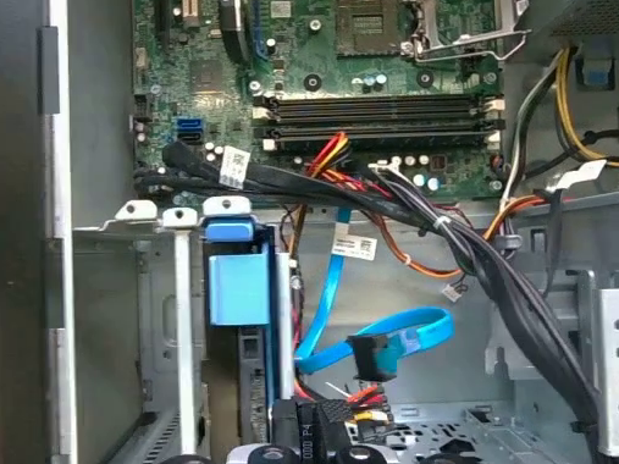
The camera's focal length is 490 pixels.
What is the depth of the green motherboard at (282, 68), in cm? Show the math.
Physical span ~ 24.4 cm
Opposite edges: (134, 68), (498, 68)
Span in pixels = 498 - 134 = 364 px
Distance = focal length * physical span / span in pixels = 490 * 24.4 / 364 = 32.8 cm
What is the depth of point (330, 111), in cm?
31.4
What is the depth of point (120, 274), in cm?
29.9
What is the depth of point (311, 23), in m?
0.322
